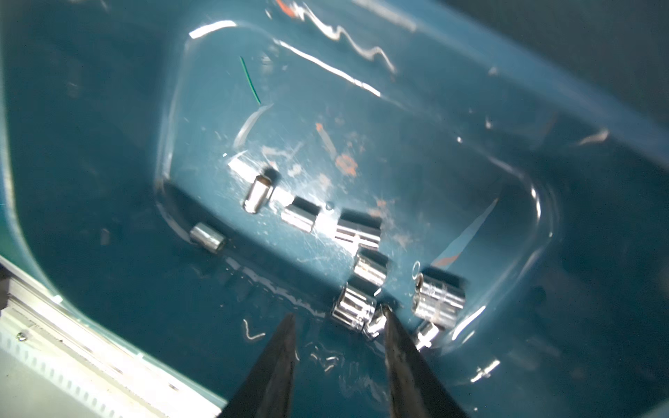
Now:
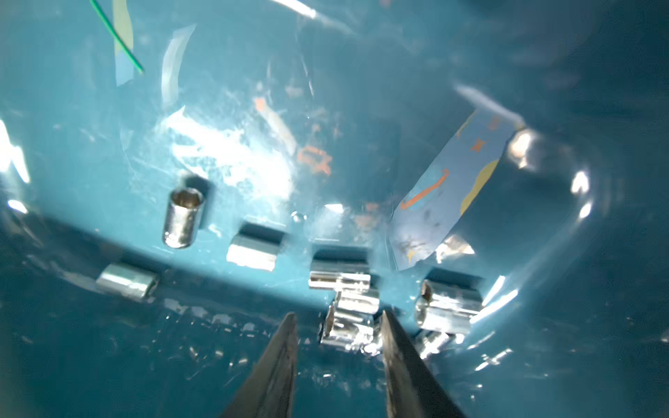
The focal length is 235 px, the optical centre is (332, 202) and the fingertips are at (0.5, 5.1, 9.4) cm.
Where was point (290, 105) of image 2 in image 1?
[336, 129]
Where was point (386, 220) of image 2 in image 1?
[390, 215]
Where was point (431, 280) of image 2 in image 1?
[424, 274]
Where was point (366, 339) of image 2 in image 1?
[368, 316]
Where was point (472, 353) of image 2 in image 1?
[459, 352]
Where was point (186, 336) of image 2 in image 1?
[235, 287]
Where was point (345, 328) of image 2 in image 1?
[352, 304]
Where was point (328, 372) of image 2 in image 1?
[333, 354]
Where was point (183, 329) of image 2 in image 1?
[235, 280]
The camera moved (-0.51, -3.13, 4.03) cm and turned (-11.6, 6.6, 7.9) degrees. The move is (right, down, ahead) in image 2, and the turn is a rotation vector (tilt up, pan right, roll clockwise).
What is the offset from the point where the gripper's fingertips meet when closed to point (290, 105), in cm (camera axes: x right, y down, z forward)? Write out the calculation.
Same point in image 1: (336, 129)
Lens distortion: small
With the camera's turn undone = (336, 129) rotated by (11.6, -6.6, -7.9) degrees = (293, 74)
Disparity in y = 74 - 105 = -31 px
Pixels from centre = 74 - 202 = -128 px
Depth = (focal length × move down - pixels from centre × move ahead) / disparity = (235 × (-3.13) - (-128) × 4.03) / (-31) = (-735.55 - (-515.84)) / (-31) = -219.71 / (-31) = 7.1 cm
Right of the camera ≈ -1.3 cm
Down from the camera ≈ -2.7 cm
Offset = (right, down, depth) - fingertips = (-1.3, -2.7, 7.1) - (0.5, 5.1, 9.4) = (-1.8, -7.8, -2.3) cm
Would the fingertips close on that exact spot? no
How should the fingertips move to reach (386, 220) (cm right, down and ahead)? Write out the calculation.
Same point in image 1: (390, 215)
Lens distortion: small
With the camera's turn undone = (390, 215) rotated by (11.6, -6.6, -7.9) degrees = (360, 161)
Disparity in y = 161 - 220 = -59 px
Pixels from centre = 161 - 202 = -41 px
Depth = (focal length × move down - pixels from centre × move ahead) / disparity = (235 × (-3.13) - (-41) × 4.03) / (-59) = (-735.55 - (-165.23)) / (-59) = -570.32 / (-59) = 9.7 cm
Right of the camera = (x - centre x) × depth / focal length = (386 - 332) × 9.7 / 235 = 2.2 cm
Down from the camera = (y - centre y) × depth / focal length = (220 - 202) × 9.7 / 235 = 0.7 cm
Offset = (right, down, depth) - fingertips = (2.2, 0.7, 9.7) - (0.5, 5.1, 9.4) = (1.7, -4.4, 0.3) cm
Would the fingertips close on that exact spot? no
